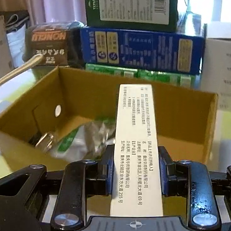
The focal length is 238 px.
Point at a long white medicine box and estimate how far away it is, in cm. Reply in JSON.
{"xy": [136, 145], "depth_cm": 12.5}
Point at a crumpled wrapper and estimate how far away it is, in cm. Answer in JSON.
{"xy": [79, 138], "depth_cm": 40.1}
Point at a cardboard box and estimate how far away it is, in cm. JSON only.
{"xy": [180, 116], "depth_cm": 44.6}
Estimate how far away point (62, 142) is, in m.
0.401
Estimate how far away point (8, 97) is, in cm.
62.4
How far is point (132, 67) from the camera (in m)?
0.546
